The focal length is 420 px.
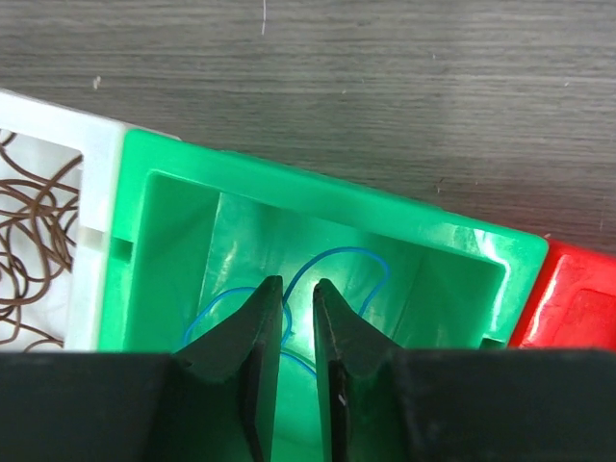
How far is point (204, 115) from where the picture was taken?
188mm

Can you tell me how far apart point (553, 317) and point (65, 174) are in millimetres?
196

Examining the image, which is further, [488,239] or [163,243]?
[163,243]

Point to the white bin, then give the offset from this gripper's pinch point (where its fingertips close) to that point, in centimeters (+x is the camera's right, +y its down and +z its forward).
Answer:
(98, 241), offset (-5.7, -1.7, -2.8)

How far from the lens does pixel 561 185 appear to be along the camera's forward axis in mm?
183

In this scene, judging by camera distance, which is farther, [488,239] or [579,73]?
[579,73]

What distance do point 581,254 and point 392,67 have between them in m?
0.107

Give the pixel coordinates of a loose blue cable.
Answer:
(350, 249)

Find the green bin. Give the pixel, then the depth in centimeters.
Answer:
[334,192], 11.3 centimeters

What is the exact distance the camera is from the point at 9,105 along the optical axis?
4.53 inches

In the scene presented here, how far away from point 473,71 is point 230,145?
10.9 centimetres

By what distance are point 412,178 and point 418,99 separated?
1.33 inches

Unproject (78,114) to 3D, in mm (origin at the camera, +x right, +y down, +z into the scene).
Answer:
(-63, -32, 114)

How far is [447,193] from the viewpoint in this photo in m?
0.188

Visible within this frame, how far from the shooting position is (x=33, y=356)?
0.110 ft

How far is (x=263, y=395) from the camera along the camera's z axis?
0.278 ft

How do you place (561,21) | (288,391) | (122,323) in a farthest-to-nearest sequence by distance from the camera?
(288,391) → (561,21) → (122,323)

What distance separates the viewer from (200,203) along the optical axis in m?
0.165

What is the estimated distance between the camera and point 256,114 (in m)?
0.186

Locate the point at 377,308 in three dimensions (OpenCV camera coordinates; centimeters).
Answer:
(3.4, 3.7, 20.1)
